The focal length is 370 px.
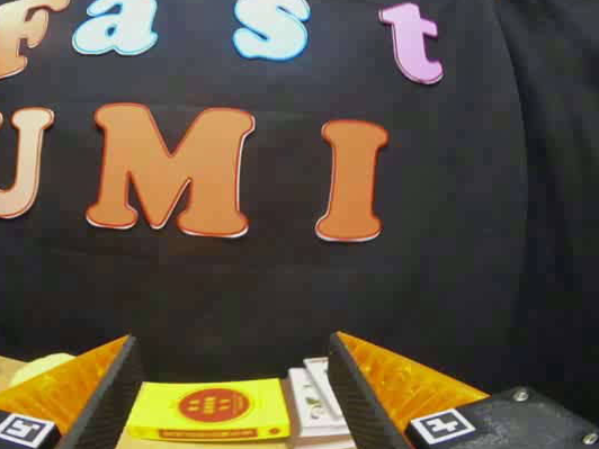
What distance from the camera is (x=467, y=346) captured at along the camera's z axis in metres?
0.903

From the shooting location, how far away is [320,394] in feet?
1.942

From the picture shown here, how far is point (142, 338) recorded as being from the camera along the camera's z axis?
753 mm

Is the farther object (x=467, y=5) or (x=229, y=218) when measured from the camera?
(x=467, y=5)

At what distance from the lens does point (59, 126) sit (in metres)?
0.695

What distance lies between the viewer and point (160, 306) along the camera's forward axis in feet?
2.490

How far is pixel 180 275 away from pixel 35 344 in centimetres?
46.2

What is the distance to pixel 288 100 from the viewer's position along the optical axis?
2.609 ft

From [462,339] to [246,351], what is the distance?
57.5 cm

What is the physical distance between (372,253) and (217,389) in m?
0.478

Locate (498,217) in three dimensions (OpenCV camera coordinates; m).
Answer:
(0.546, -0.007, 0.905)

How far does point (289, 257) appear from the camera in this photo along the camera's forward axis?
31.95 inches

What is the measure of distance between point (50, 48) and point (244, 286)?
2.765 feet

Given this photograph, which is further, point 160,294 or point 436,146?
point 436,146

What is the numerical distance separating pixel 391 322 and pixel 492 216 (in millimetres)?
412

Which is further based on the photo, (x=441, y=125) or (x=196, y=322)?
(x=441, y=125)

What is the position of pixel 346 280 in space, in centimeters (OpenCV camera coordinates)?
(11.0, 14.9, 84.0)

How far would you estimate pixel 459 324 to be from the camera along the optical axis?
0.897 metres

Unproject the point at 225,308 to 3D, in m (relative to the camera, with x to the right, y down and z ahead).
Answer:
(-0.156, 0.217, 0.787)

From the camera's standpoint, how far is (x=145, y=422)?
1.537ft

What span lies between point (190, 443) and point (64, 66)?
970 mm
